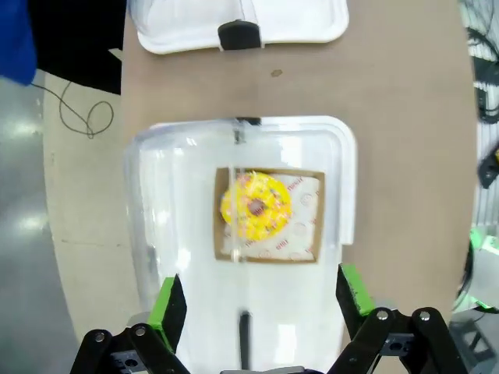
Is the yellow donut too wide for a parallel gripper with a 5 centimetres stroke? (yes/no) yes
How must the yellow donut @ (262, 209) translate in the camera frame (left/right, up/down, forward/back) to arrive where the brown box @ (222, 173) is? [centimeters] left 5.2 centimetres, up 4.8 centimetres, forward 0.1 centimetres
